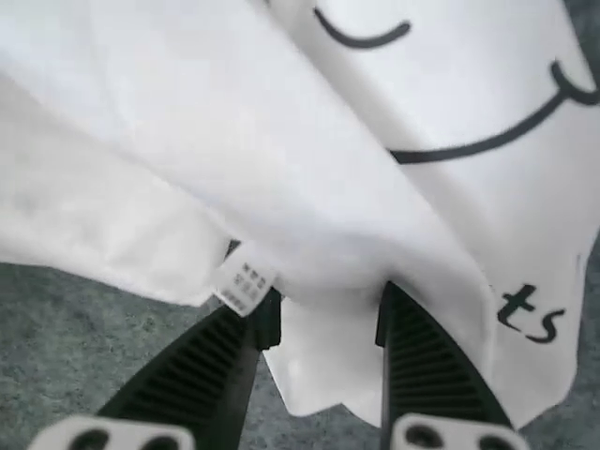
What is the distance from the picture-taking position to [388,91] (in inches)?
4.62

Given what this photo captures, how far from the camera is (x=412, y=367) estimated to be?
3.65 inches

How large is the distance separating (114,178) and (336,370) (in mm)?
105

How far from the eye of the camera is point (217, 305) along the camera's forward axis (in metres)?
0.158

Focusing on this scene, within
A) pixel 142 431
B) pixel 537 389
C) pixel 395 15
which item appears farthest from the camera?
pixel 537 389

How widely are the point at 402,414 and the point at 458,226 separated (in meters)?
0.068

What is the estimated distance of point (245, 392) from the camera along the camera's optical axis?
0.104 meters

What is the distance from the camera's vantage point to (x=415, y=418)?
0.252ft

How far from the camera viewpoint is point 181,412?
3.19 inches

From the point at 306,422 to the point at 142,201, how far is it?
0.403 ft

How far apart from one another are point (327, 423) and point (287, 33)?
0.158 metres

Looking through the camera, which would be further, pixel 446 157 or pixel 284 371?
pixel 284 371

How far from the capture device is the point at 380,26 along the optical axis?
110 mm

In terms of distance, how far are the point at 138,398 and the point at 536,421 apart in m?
0.170

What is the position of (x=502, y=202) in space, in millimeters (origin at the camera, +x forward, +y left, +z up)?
(129, -58, 7)

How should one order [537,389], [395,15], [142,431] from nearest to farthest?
[142,431], [395,15], [537,389]

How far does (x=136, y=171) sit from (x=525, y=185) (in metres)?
0.116

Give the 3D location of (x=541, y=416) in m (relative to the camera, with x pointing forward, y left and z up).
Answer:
(0.178, -0.098, -0.080)

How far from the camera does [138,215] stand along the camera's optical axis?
0.407ft

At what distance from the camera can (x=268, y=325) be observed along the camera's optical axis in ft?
0.386

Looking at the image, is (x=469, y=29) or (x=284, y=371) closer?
(x=469, y=29)

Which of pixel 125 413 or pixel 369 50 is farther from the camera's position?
pixel 369 50

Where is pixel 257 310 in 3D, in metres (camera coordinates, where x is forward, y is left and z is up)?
(0.117, 0.014, -0.024)
